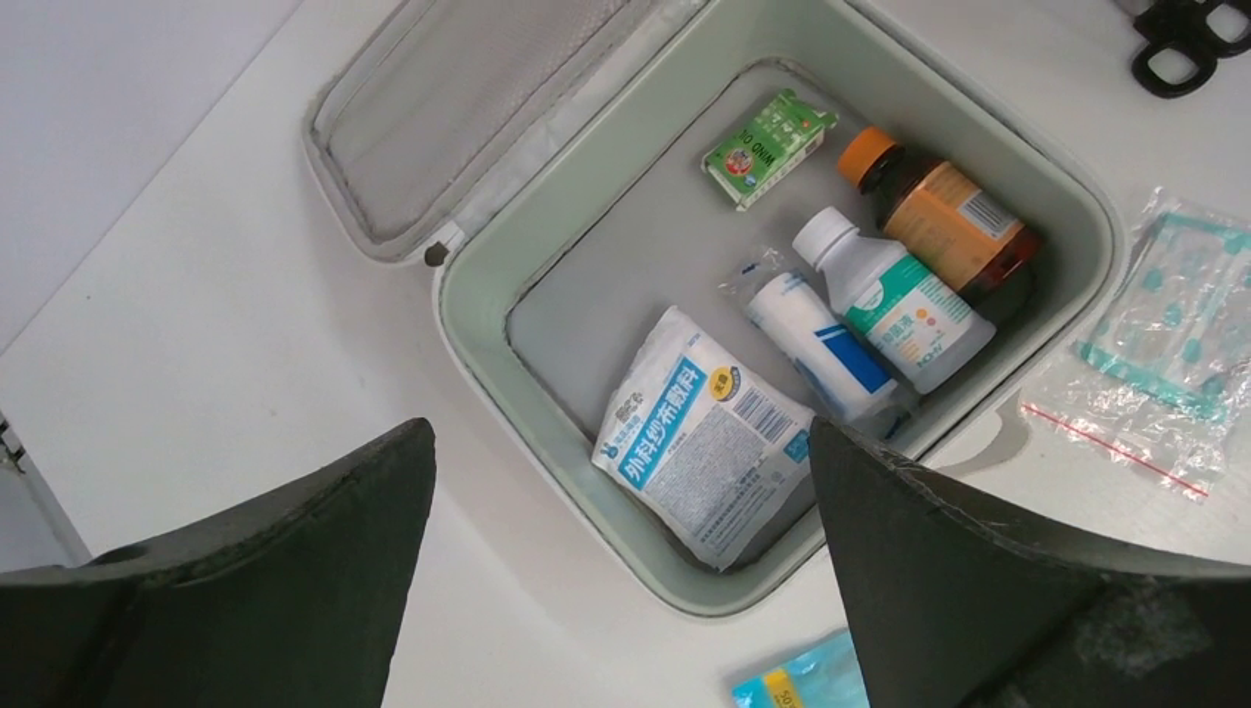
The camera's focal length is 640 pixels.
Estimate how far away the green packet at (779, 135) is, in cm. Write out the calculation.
Real size ~ 6.4 cm
Opposite edges: (721, 186), (813, 107)
Size in the image = sqrt((813 - 721)**2 + (186 - 107)**2) = 121 px
Depth = focal length * real size / size in the image = 640 * 6.4 / 121 = 33.9 cm
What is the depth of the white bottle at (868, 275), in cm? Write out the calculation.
Real size ~ 10.0 cm
Opposite edges: (810, 220), (963, 365)
Size in the image = sqrt((963 - 810)**2 + (365 - 220)**2) = 211 px
Depth = focal length * real size / size in the image = 640 * 10.0 / 211 = 30.3 cm
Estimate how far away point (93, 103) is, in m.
0.42
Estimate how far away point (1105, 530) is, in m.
0.31
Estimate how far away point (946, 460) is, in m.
0.33
